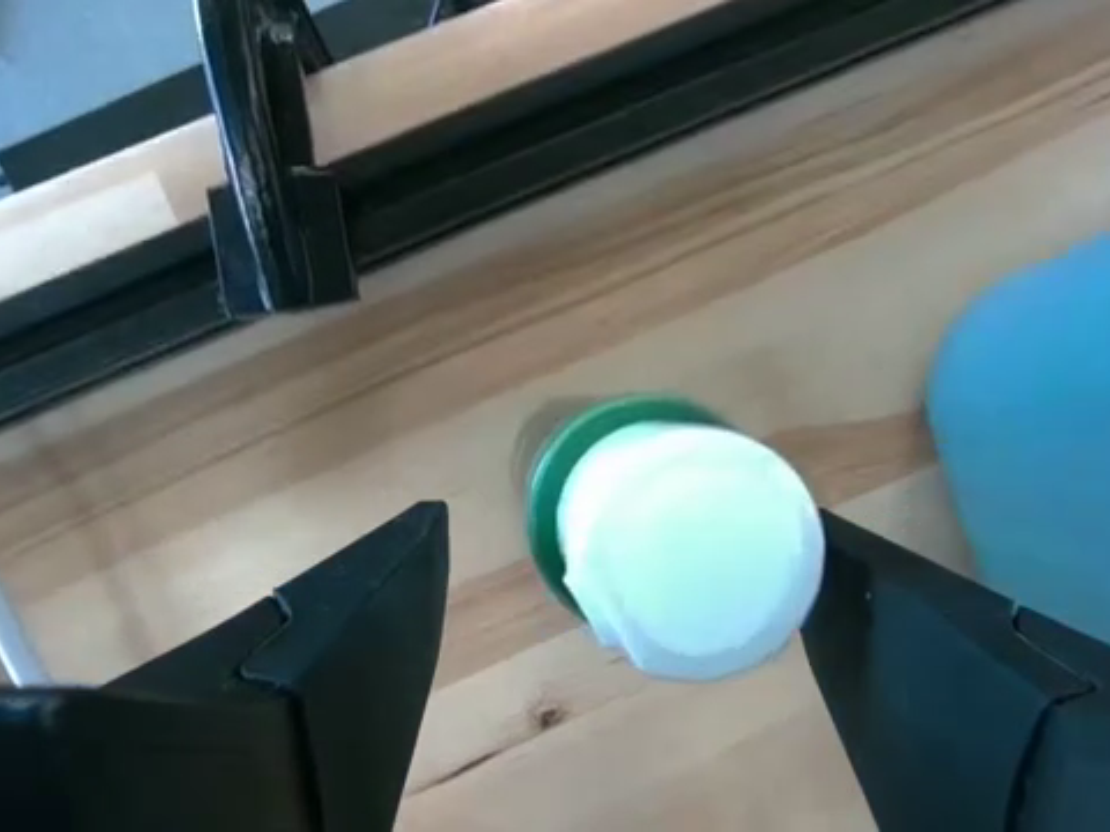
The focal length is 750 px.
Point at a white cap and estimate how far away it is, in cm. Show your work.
Pixel: (685, 511)
Edges: (563, 551), (822, 551)
Size in pixels = 822 - 563 = 259 px
Physical size ≈ 2.6 cm
Depth = focal length × physical size / size in pixels = 750 × 2.6 / 259 = 7.5 cm
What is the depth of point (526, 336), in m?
0.172
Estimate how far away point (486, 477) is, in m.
0.173
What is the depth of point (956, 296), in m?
0.180
